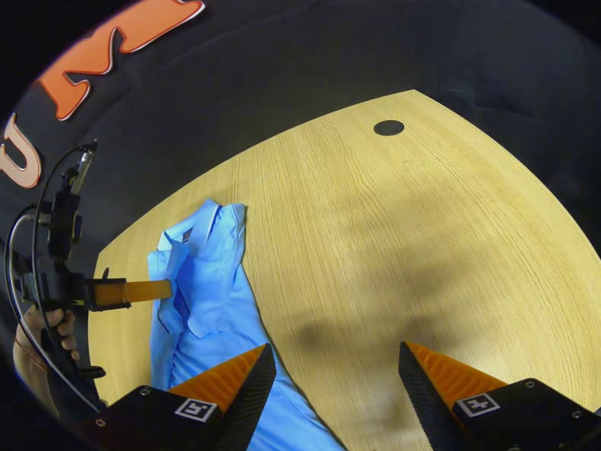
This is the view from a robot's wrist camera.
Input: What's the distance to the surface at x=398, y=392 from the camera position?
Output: 0.145 metres
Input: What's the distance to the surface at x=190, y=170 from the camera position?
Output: 0.516 metres
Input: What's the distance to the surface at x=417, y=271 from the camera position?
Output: 0.203 metres
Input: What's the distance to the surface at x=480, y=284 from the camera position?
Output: 0.167 metres
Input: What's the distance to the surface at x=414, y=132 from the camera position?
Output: 0.318 metres
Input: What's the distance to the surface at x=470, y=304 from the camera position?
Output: 0.162 metres
